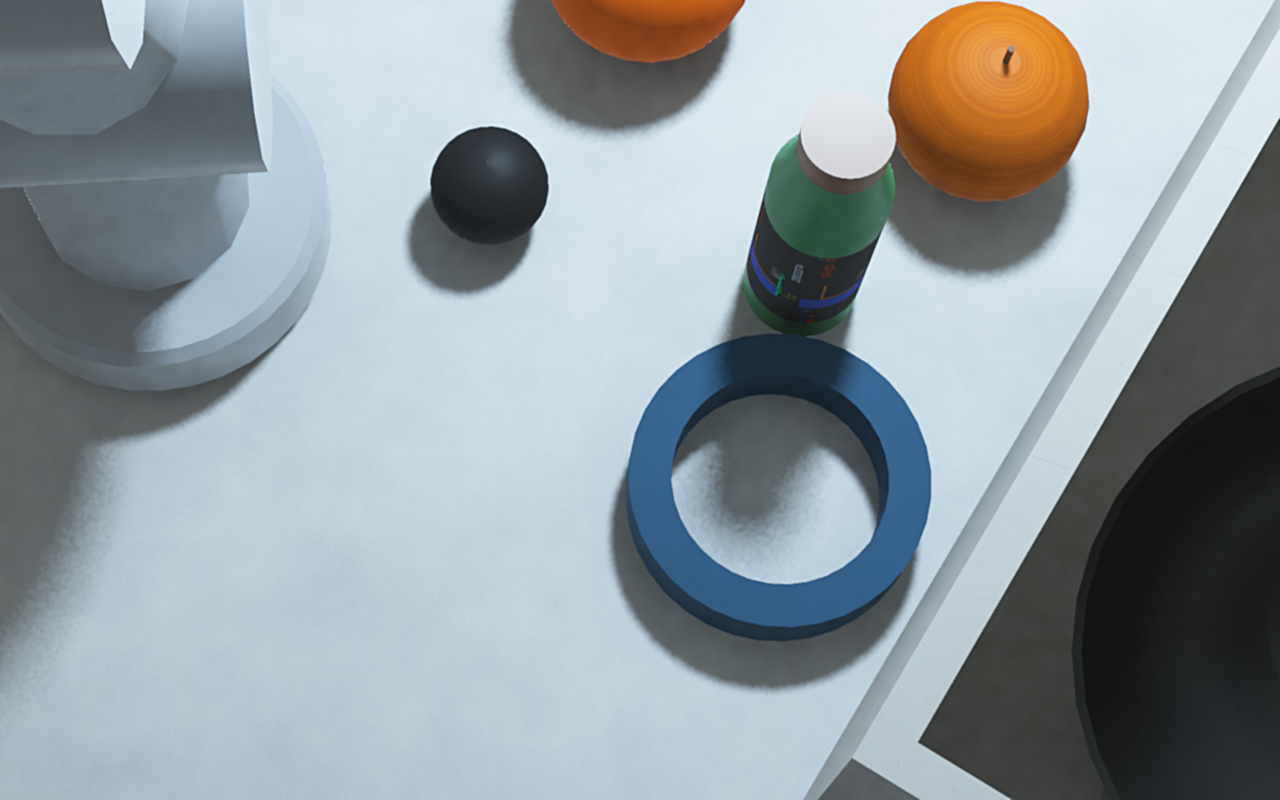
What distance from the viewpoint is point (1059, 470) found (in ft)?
2.12

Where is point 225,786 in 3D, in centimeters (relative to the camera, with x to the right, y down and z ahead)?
(-14.1, 13.1, 82.8)

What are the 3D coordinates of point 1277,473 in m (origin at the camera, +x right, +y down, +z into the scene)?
(0.197, 0.023, 0.754)

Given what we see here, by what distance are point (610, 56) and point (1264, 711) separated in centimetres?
34.2

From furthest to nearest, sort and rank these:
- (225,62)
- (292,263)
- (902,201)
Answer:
(902,201) → (292,263) → (225,62)

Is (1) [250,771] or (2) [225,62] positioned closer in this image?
(2) [225,62]

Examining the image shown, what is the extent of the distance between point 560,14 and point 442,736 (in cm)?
26.4

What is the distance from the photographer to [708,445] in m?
0.87

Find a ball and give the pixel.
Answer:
(489, 185)

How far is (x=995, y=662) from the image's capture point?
85.2 centimetres

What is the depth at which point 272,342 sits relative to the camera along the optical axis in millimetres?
870

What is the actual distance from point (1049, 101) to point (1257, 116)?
177 millimetres

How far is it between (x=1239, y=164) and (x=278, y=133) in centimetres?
35.1

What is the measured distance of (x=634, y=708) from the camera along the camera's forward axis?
0.84m

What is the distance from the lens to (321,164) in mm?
865

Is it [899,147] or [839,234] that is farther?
[899,147]

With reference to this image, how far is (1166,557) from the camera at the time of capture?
758mm

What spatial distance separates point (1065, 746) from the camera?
0.84m
